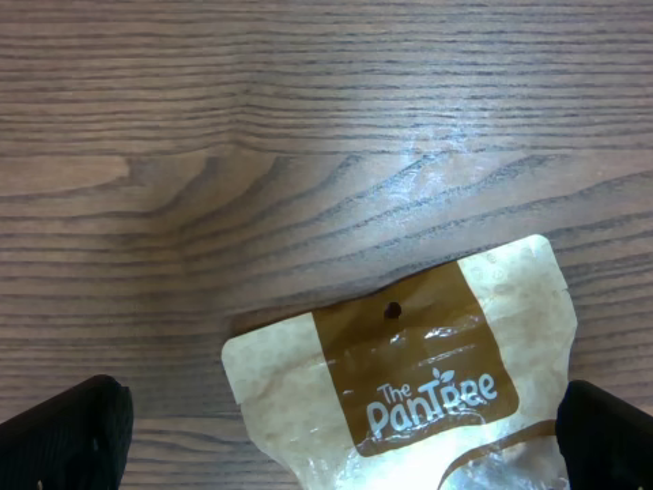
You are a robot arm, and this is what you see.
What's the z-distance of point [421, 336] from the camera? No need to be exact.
Roughly 19 cm.
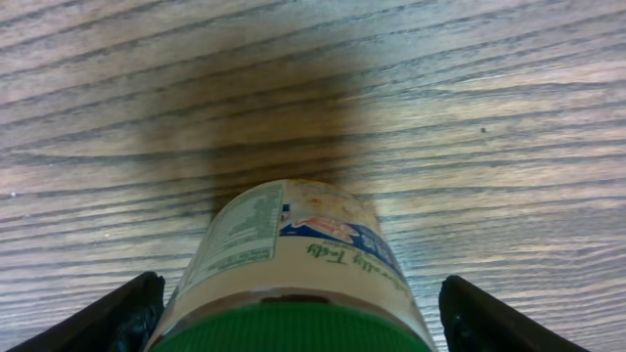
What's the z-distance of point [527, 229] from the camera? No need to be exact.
Roughly 12 cm.
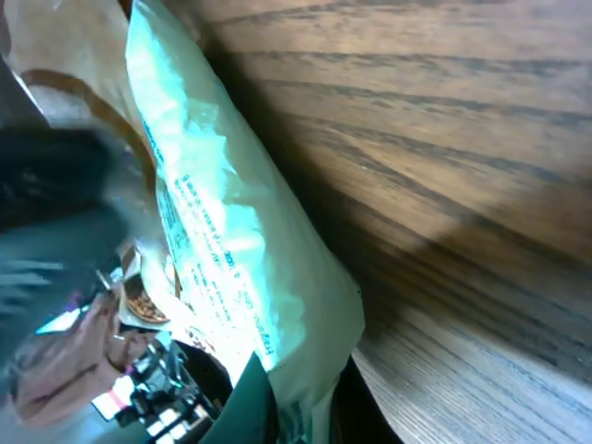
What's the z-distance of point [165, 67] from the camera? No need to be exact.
Roughly 9 cm.
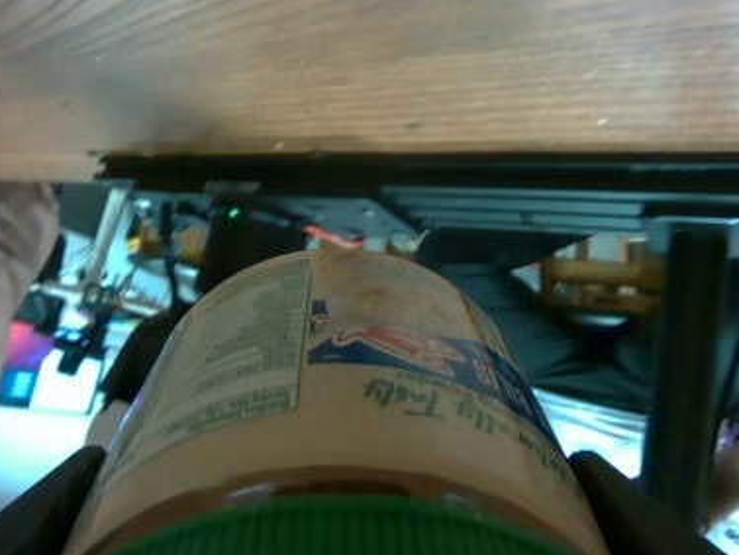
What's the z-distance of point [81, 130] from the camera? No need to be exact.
Roughly 43 cm.
